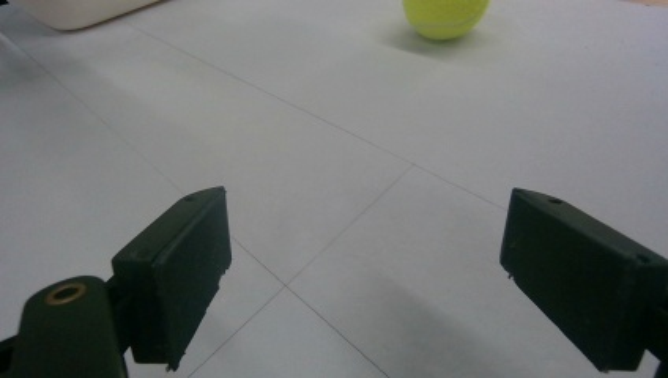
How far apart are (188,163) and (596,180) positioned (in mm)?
216

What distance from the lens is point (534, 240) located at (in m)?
0.077

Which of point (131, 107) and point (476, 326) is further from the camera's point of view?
point (131, 107)

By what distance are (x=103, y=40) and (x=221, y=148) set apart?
0.760 feet

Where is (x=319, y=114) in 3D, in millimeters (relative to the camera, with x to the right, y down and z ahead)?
(-9, -48, 221)

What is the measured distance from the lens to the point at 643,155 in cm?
17.8

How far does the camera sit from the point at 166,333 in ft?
0.215

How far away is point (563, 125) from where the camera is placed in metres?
0.198

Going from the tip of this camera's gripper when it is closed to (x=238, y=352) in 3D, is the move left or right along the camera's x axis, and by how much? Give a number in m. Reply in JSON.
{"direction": "left", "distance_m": 0.043}

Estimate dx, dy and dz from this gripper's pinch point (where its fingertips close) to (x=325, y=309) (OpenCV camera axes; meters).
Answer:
(-0.012, 0.040, 0.019)

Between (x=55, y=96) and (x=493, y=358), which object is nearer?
(x=493, y=358)

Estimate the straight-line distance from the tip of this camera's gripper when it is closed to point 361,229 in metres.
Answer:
0.046

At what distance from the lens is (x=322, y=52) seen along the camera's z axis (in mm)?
280

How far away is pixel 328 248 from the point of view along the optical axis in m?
0.151

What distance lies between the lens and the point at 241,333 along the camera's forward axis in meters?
0.128

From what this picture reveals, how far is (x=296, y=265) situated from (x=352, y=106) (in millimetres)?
120

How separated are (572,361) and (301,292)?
9.7cm

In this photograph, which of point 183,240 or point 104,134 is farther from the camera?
point 104,134

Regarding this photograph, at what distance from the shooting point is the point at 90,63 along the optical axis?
0.296 metres

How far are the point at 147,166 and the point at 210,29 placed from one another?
0.636ft

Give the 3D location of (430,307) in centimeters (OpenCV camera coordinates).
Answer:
(3.7, 4.5, 13.0)

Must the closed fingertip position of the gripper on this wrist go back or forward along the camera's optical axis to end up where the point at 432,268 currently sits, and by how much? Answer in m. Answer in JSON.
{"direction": "forward", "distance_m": 0.029}

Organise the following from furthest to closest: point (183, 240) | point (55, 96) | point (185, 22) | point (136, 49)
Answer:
1. point (185, 22)
2. point (136, 49)
3. point (55, 96)
4. point (183, 240)

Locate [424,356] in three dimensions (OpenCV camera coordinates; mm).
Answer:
(32, 58, 118)

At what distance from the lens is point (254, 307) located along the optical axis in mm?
134

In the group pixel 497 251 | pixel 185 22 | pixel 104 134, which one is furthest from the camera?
pixel 185 22
